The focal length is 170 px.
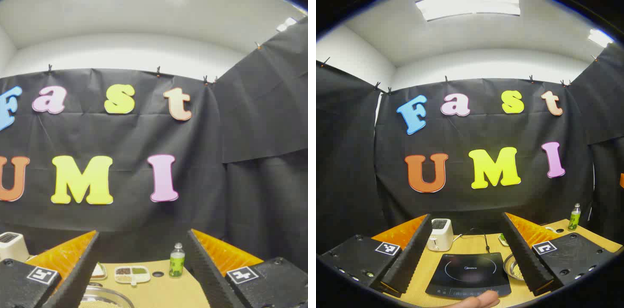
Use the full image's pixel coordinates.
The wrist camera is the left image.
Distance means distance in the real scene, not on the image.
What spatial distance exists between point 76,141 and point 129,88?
577mm

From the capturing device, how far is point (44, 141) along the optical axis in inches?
34.64

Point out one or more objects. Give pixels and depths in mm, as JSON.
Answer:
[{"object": "green bottle", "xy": [177, 260], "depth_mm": 573}, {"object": "small divided tray", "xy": [133, 273], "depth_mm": 591}]

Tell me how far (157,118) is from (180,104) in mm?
238

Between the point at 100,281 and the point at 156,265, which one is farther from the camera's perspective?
the point at 156,265

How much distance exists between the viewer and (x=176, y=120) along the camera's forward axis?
1.15m

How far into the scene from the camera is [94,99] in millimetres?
1058

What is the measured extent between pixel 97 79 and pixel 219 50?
2.11 metres

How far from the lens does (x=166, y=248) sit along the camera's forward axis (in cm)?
92.3

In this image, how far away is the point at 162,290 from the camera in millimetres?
466

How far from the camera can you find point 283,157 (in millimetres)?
637

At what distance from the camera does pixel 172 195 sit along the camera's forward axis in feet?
3.23

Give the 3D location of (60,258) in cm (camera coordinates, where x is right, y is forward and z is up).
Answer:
(-6.0, 7.6, -7.6)

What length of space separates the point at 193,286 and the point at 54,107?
1364mm

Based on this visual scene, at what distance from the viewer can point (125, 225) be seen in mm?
888

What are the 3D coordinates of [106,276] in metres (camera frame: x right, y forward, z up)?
(-0.206, 0.549, -0.620)

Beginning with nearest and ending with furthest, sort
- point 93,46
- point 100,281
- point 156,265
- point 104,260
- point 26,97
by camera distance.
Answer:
point 100,281, point 156,265, point 104,260, point 26,97, point 93,46

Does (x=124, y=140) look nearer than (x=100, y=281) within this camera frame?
No
